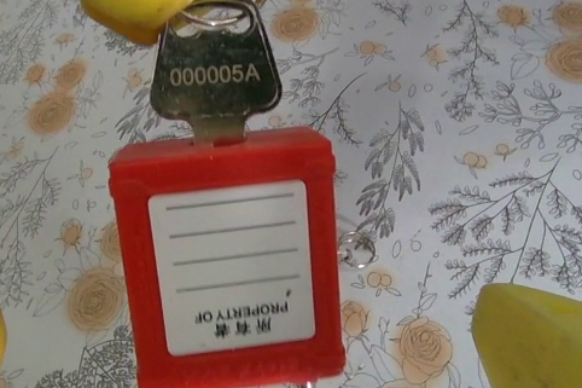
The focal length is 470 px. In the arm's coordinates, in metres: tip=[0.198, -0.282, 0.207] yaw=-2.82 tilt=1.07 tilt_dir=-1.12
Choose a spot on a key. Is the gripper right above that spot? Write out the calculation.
Key: at (215, 74)
Going straight down, the gripper lands at: (237, 313)
Error right in the picture ≈ 0.004 m
Error up in the picture ≈ 0.032 m
Picture right, in the arm's axes = (cos(yaw), sin(yaw)) = (cos(-2.82), sin(-2.82)) = (-0.949, -0.316)
Picture up, in the arm's axes = (-sin(yaw), cos(yaw)) = (0.316, -0.949)
Move = error right × picture right + error up × picture up = 0.004 × (-0.949, -0.316) + 0.032 × (0.316, -0.949) = (0.006, -0.032) m
Goal = tip + move = (0.198, -0.282) + (0.006, -0.032) = (0.204, -0.314) m
Length of the move = √(0.006² + (-0.032)²) = 0.033 m
Lined up (within 0.02 m)? 0.033 ≥ 0.02, so no
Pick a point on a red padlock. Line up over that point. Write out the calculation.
Red padlock: at (222, 261)
Going straight down, the gripper lands at: (237, 313)
Error right in the picture ≈ 0.001 m
Error up in the picture ≈ 0.004 m
Picture right, in the arm's axes = (cos(yaw), sin(yaw)) = (cos(-2.82), sin(-2.82)) = (-0.949, -0.316)
Picture up, in the arm's axes = (-sin(yaw), cos(yaw)) = (0.316, -0.949)
Move = error right × picture right + error up × picture up = 0.001 × (-0.949, -0.316) + 0.004 × (0.316, -0.949) = (0.000, -0.004) m
Goal = tip + move = (0.198, -0.282) + (0.000, -0.004) = (0.198, -0.286) m
Length of the move = √(0.000² + (-0.004)²) = 0.004 m
Lined up before moving (within 0.02 m)? 0.004 < 0.02, so yes
